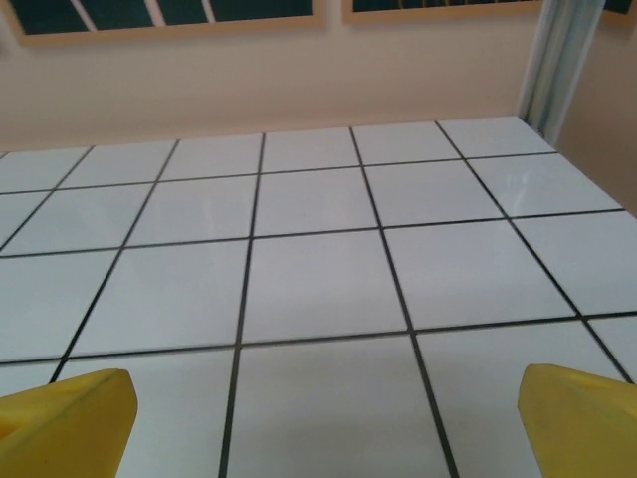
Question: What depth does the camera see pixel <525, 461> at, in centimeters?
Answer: It's about 17.0 centimeters away.

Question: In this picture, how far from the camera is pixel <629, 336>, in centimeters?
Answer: I'd estimate 21.6 centimeters.

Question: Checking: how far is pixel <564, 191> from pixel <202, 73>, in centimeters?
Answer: Best guess: 39.1 centimeters.

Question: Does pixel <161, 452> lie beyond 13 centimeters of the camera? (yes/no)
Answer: Yes.

